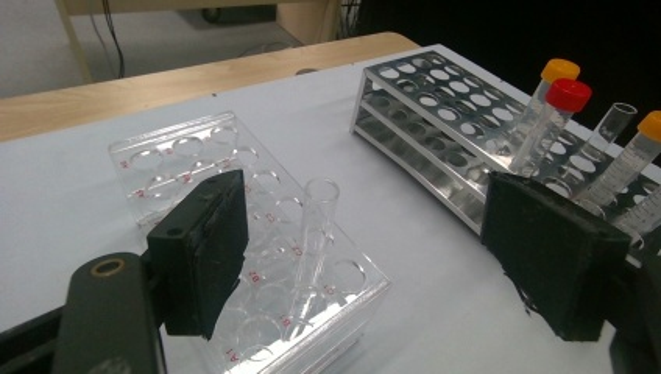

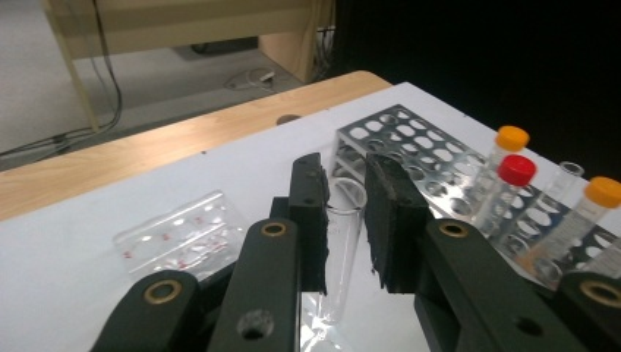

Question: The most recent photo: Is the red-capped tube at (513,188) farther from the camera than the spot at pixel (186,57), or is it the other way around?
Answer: The spot at pixel (186,57)

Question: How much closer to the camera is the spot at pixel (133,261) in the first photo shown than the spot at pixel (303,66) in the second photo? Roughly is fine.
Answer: 184 cm

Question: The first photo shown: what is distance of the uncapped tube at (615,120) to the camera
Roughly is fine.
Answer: 24 cm

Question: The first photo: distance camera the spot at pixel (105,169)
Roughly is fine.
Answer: 27 cm

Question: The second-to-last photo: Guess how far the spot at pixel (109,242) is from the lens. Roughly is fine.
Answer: 23 cm

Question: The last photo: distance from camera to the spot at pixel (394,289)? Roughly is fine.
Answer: 9 cm

